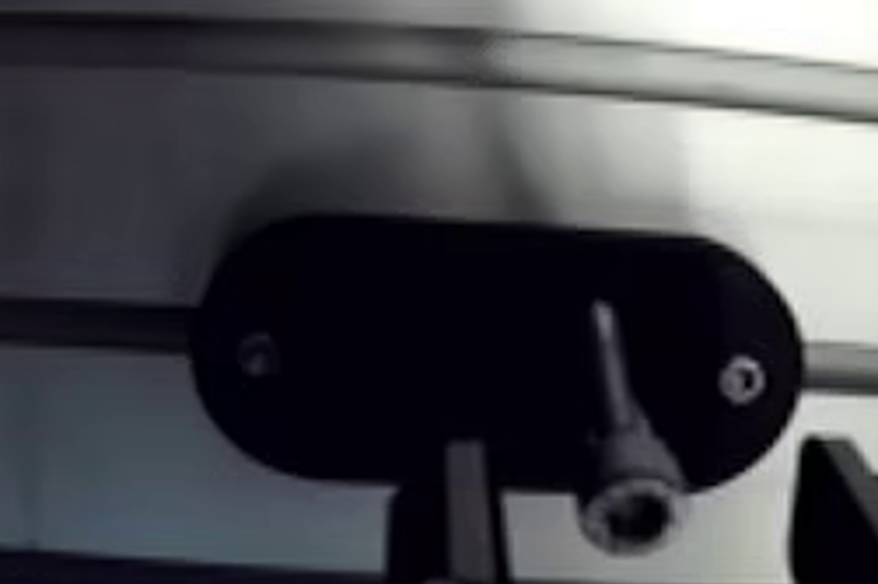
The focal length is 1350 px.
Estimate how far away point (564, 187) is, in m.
0.224
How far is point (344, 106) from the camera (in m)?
0.219
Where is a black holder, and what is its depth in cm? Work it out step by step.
Location: (498, 347)
Edge pixels: (192, 363), (795, 402)
Span in the image = √((795 - 192)² + (402 - 363)²) = 604 px
Real span ≈ 10.3 cm
Depth = focal length · real span / span in the image = 1350 · 10.3 / 604 = 23.0 cm
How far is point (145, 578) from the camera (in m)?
0.252
